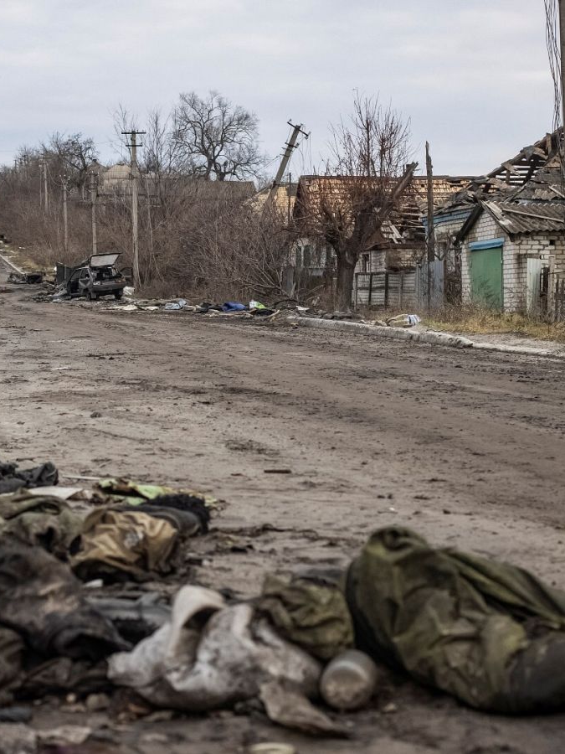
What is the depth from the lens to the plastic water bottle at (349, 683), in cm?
391.2
